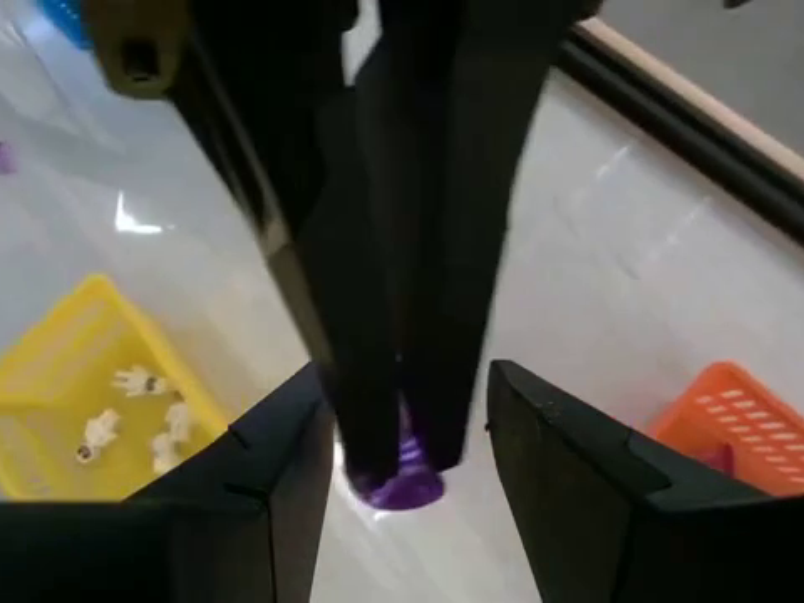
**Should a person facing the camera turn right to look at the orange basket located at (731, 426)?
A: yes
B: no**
B

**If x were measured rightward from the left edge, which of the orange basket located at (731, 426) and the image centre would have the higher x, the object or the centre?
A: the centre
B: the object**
B

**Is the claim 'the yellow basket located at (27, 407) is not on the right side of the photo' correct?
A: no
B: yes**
B

